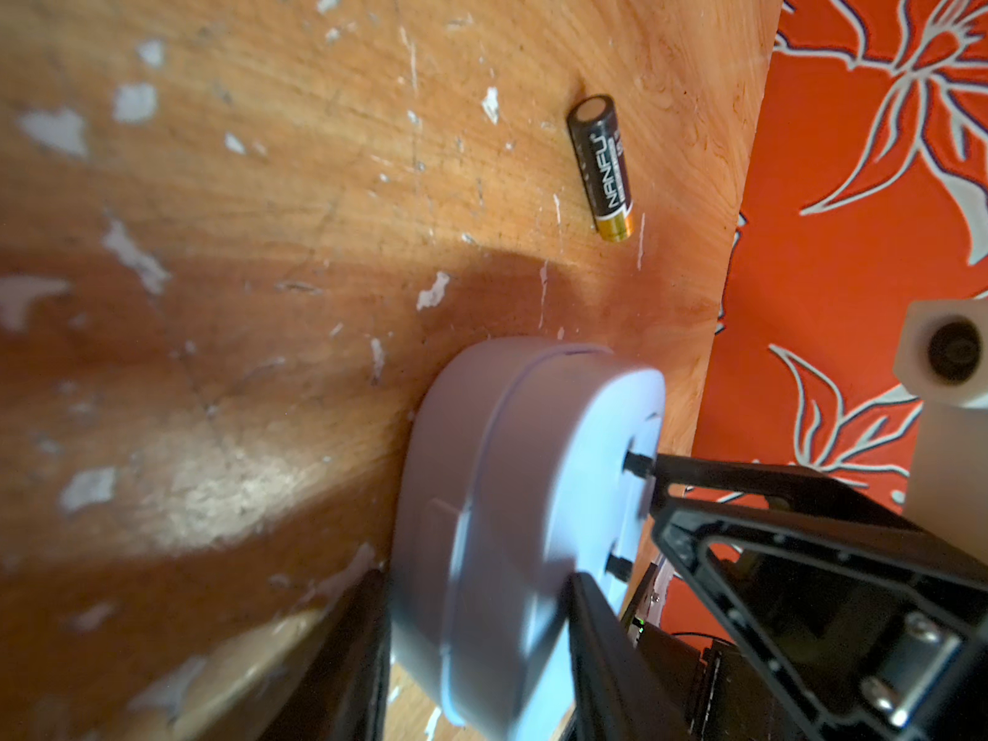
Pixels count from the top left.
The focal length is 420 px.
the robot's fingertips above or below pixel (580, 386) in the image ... Below.
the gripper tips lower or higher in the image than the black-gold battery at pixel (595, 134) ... Lower.
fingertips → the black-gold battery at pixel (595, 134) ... 12.3 centimeters.
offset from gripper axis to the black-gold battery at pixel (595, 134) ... 3.2 centimeters to the right, 8.8 centimeters up.
